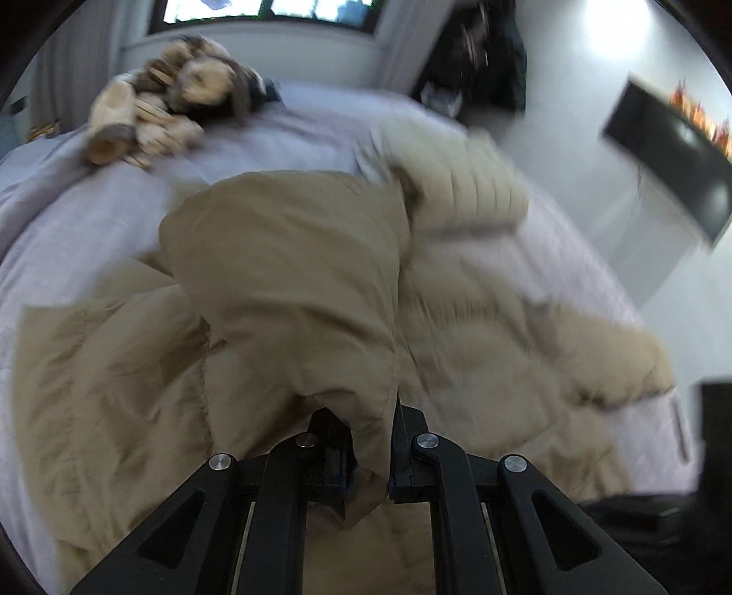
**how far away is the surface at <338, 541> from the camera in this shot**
The estimated depth of the surface at <338, 541> from the camera is 0.129 metres.

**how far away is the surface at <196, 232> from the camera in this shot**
The estimated depth of the surface at <196, 232> from the camera is 0.081 metres.

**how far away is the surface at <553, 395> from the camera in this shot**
The estimated depth of the surface at <553, 395> from the camera is 0.224 metres.

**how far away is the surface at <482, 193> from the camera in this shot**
The estimated depth of the surface at <482, 193> from the camera is 0.345 metres.

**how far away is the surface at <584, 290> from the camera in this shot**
The estimated depth of the surface at <584, 290> from the camera is 0.425 metres.

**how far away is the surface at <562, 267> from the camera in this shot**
The estimated depth of the surface at <562, 267> from the camera is 0.448 metres.

